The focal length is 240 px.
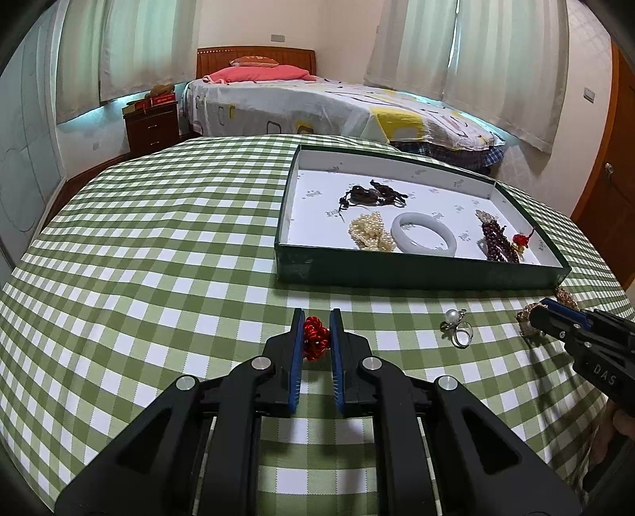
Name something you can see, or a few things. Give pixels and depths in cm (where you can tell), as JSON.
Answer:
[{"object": "bench", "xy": [158, 246], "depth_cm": 18.5}, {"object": "pearl ring", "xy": [456, 328]}]

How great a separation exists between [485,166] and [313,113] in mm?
1193

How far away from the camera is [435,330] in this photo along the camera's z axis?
0.498ft

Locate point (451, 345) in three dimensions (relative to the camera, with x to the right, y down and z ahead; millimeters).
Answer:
(92, 61, 143)

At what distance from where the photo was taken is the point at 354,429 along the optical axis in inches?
4.02

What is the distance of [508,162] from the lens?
4.054 ft

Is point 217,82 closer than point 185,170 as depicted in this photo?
No

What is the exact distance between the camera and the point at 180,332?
0.132m

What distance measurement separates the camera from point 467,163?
3.211ft

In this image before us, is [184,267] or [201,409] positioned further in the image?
[184,267]

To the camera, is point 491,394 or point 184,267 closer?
point 491,394

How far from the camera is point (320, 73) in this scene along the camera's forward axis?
2227mm

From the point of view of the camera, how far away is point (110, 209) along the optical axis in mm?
225

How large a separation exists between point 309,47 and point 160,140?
1.946m

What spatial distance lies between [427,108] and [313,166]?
46.57 inches

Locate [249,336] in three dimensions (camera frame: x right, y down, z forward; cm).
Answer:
(-4.1, 4.9, 13.8)

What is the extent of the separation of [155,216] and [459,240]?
1.083ft

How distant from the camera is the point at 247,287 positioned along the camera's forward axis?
0.166 meters
